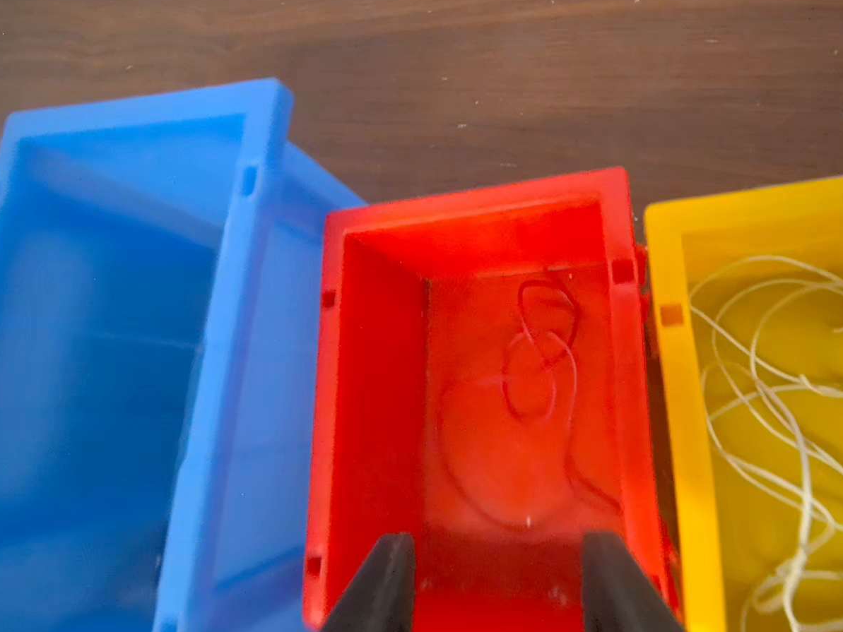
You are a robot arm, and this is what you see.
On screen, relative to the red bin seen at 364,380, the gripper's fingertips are lower.
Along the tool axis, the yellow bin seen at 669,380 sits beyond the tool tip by 6.0 cm.
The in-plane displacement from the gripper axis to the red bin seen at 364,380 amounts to 4.8 cm left and 3.1 cm down.
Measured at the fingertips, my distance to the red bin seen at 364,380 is 11.4 cm.
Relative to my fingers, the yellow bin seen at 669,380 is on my right.
